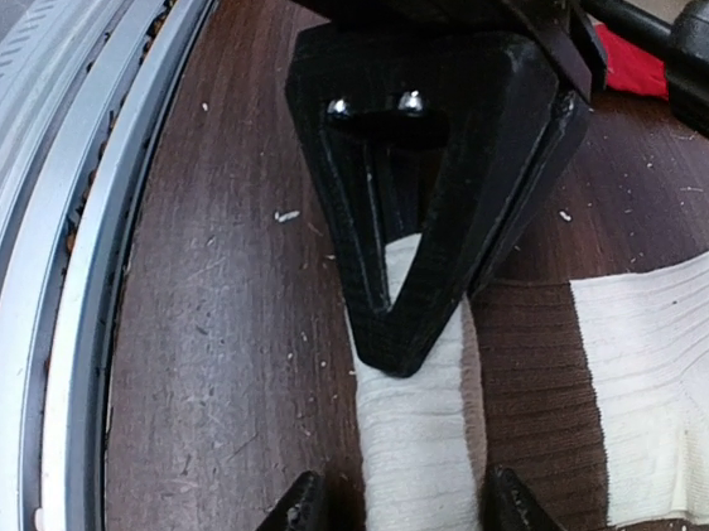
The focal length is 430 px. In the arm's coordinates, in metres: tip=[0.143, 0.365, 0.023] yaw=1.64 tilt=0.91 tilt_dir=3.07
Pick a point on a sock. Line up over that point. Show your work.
Sock: pixel (630, 384)
Going straight down, the gripper lands at: (408, 491)
Offset right in the picture ≈ 0.078 m
Offset up in the picture ≈ 0.027 m
Picture right, in the arm's axes = (cos(yaw), sin(yaw)) = (cos(1.64), sin(1.64)) = (-0.069, 0.998)
Picture up, in the arm's axes = (-sin(yaw), cos(yaw)) = (-0.998, -0.069)
Move = offset right × picture right + offset up × picture up = 0.078 × (-0.069, 0.998) + 0.027 × (-0.998, -0.069) = (-0.032, 0.076) m
Goal = tip + move = (0.143, 0.365) + (-0.032, 0.076) = (0.111, 0.441) m
Length of the move = √((-0.032)² + 0.076²) = 0.082 m
Lined up to begin with (within 0.02 m)? 0.082 ≥ 0.02, so no
